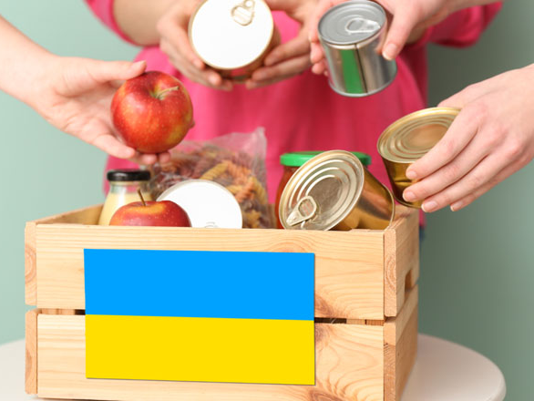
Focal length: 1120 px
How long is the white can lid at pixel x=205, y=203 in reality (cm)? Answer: Roughly 7.6 centimeters at its longest.
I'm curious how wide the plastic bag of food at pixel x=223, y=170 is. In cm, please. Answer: Looks like 11.2 centimeters.
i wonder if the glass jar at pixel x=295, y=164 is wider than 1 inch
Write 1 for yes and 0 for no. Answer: 1
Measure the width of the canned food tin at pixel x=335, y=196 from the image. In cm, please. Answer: I'd put it at 6.9 centimeters.
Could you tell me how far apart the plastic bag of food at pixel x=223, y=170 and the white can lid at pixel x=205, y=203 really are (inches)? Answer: Around 2.6 inches, point to point.
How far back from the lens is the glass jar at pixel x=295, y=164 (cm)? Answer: About 104.8 centimeters.
